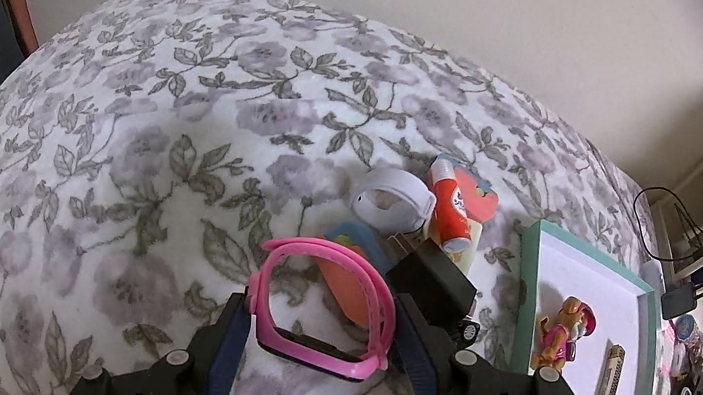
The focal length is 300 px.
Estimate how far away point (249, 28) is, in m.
0.346
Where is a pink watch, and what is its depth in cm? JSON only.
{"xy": [310, 352], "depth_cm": 10.9}
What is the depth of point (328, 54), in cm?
32.9
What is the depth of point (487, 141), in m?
0.296
